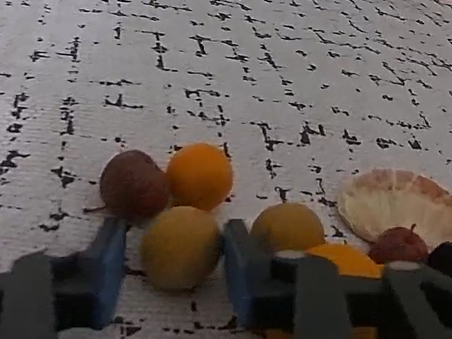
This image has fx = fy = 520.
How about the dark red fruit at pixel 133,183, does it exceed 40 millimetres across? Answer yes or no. No
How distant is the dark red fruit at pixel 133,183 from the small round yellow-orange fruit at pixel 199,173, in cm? 2.6 centimetres or so.
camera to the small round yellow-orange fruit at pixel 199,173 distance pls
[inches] 7.3 inches or so.
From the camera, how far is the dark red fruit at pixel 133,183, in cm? 17.4 centimetres or so.
